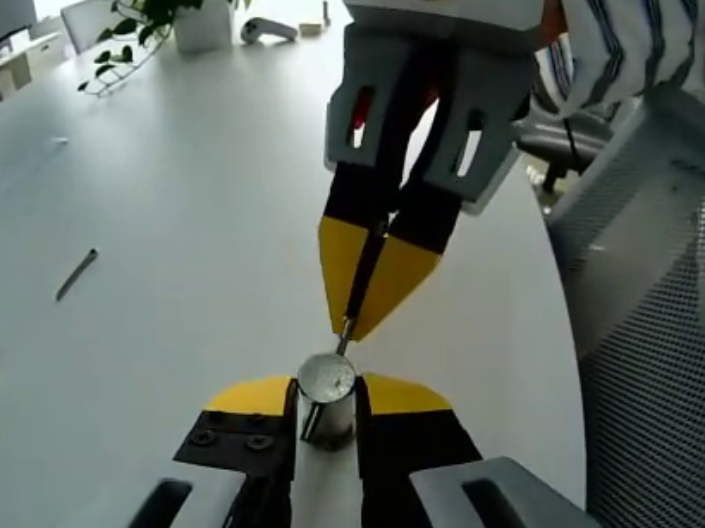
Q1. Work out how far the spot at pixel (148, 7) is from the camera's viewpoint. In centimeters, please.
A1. I'd estimate 48.5 centimeters.

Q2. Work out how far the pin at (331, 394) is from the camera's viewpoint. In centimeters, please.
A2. I'd estimate 11.9 centimeters.

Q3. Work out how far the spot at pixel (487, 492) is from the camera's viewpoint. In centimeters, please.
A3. I'd estimate 5.8 centimeters.

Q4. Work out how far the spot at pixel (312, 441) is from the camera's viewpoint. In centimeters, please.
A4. I'd estimate 16.1 centimeters.

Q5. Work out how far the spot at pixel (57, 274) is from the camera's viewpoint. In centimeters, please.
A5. I'd estimate 21.6 centimeters.

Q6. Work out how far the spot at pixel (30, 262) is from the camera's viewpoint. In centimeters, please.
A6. I'd estimate 22.0 centimeters.

